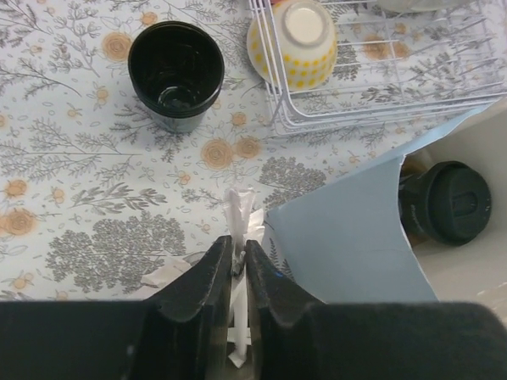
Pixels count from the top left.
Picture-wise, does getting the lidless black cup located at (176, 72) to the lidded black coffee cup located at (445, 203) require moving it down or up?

Down.

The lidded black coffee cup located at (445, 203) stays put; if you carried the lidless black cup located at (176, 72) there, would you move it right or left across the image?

Right.

